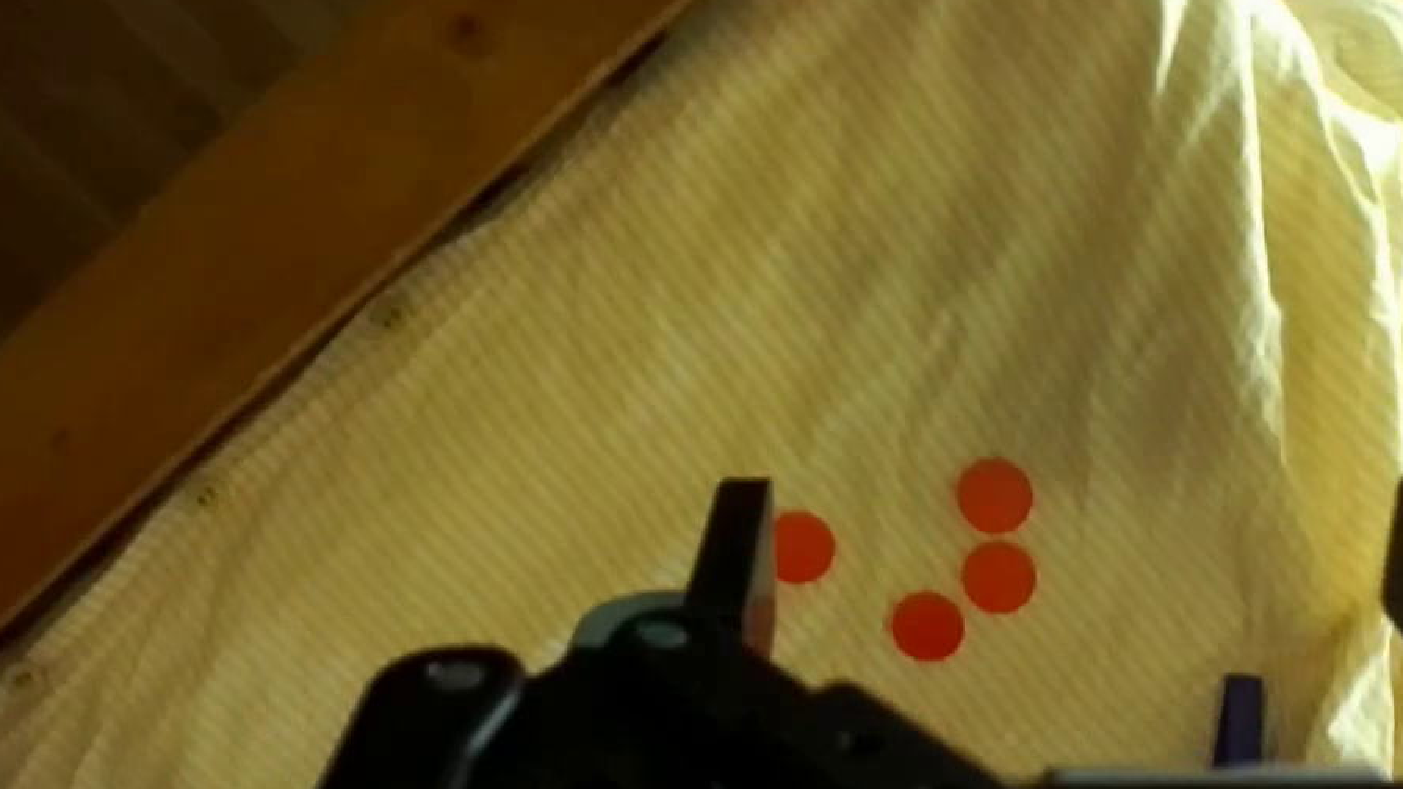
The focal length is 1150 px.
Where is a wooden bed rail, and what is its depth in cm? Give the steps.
Pixel: (334, 147)
Edges: (241, 121), (383, 276)
Size in the image = √((383 − 241)² + (276 − 121)²) = 210 px
Real size ≈ 6.6 cm
Distance from the camera = focal length × real size ÷ size in the image = 1150 × 6.6 ÷ 210 = 36.1 cm
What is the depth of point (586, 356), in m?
0.48
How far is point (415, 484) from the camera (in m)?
0.49
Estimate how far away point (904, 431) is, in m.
0.49
